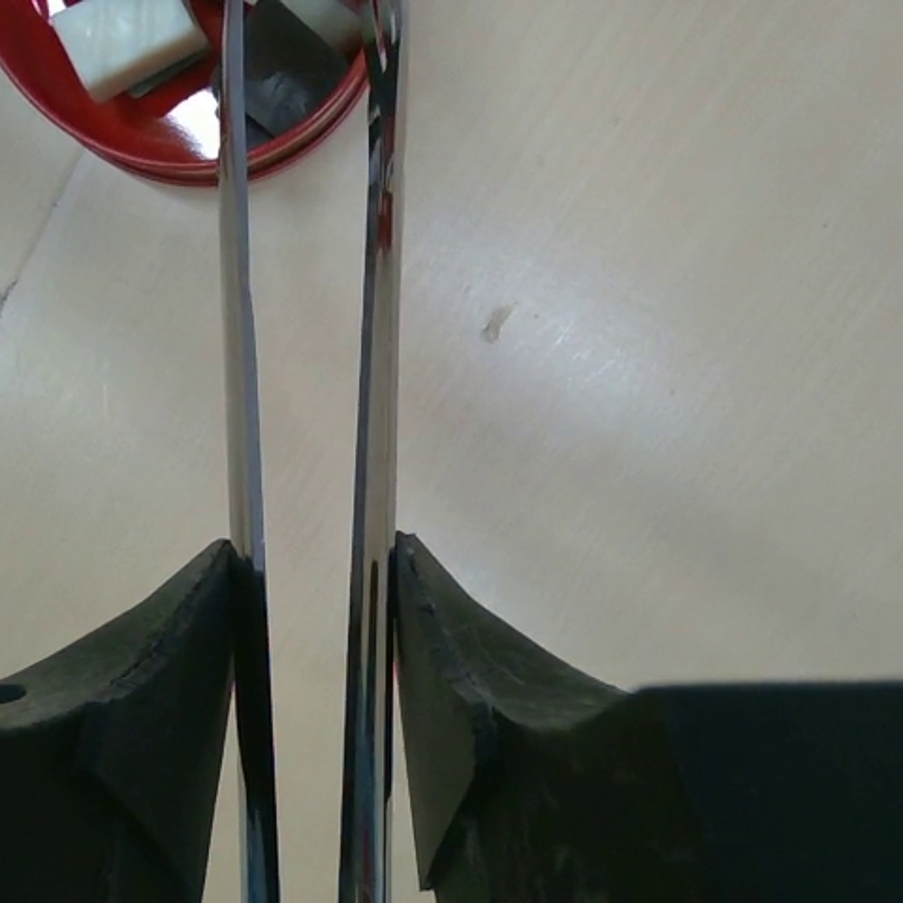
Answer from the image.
The red tin seen at (x=142, y=149) lies roughly 128 millimetres from the fingertips.
